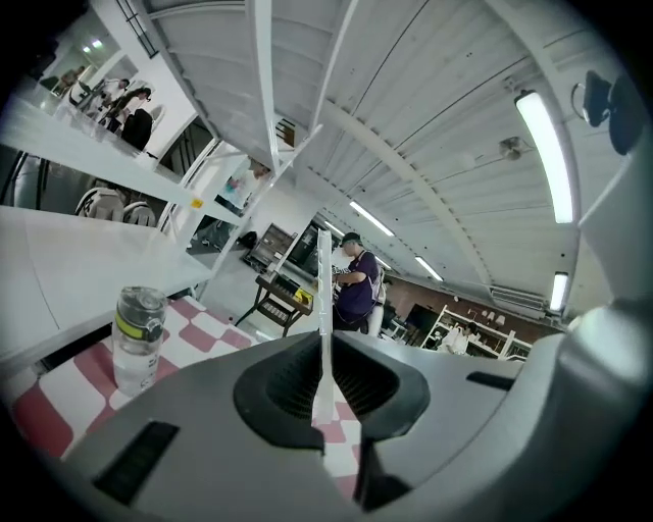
how far is pixel (275, 311) from pixel (445, 273) in real life
(a) 8.12 m
(b) 2.83 m
(c) 4.80 m
(d) 1.67 m
Answer: c
Quick one: pixel (275, 311) or the lid located at (324, 297), which is farther out from the camera?
(a) the lid located at (324, 297)
(b) pixel (275, 311)
Answer: b
Depth to pixel (230, 263), please.
(a) 4.59 m
(b) 3.00 m
Answer: b
